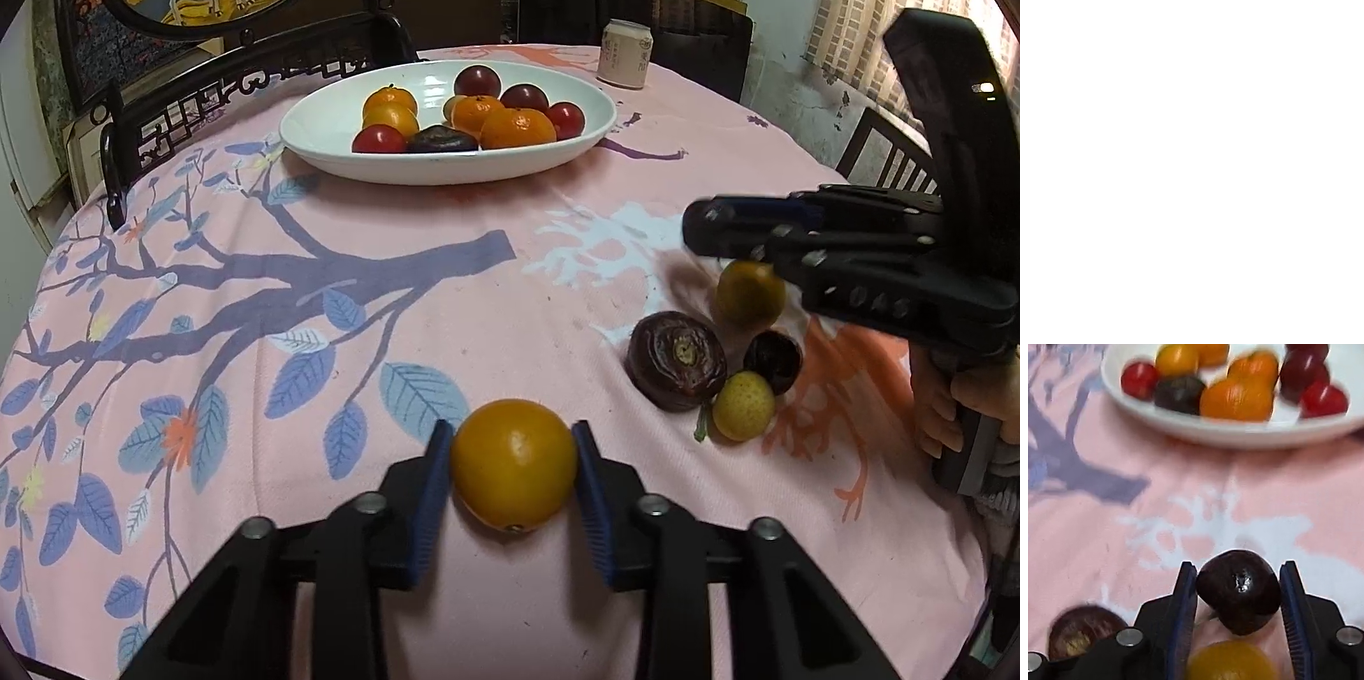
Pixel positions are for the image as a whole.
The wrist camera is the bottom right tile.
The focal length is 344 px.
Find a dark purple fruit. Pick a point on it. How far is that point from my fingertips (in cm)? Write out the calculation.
Where the fingertips would meet: at (1243, 580), depth: about 12.9 cm
Dark purple fruit: at (1240, 601), depth: about 11.5 cm
Forward = object depth - fingertip depth = 11.5 - 12.9 = -1.4 cm
Right of the fingertips: about -0.1 cm
Down from the fingertips: about 0.4 cm
Total distance = sqrt(forward^2 + right^2 + down^2) = sqrt((-1.4)^2 + (-0.1)^2 + 0.4^2) = 1.5 cm
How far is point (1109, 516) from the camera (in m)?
0.186
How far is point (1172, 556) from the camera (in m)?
0.168
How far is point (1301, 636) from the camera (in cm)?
8.2
